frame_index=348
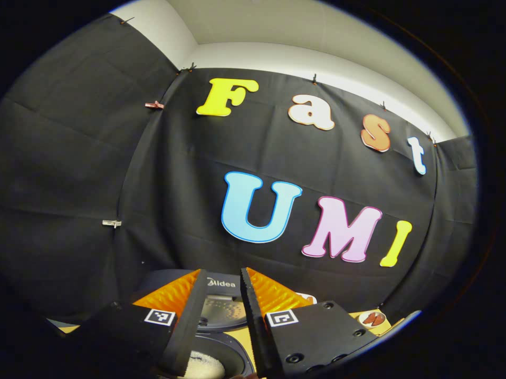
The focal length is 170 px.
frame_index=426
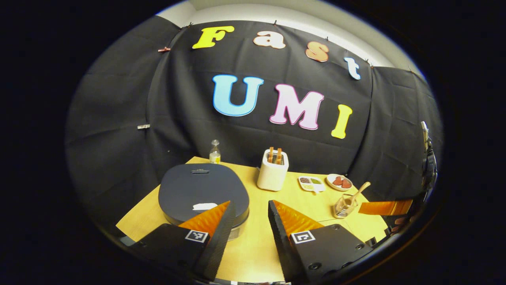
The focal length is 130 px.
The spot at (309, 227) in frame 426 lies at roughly 7.8 cm from the camera.
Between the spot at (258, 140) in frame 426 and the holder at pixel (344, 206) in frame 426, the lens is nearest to the holder at pixel (344, 206) in frame 426.
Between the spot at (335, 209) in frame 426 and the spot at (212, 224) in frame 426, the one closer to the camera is the spot at (212, 224) in frame 426.
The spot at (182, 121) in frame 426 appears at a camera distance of 79.4 cm.
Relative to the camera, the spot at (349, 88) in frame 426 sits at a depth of 71.6 cm.
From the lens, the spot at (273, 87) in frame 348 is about 77.7 cm away.
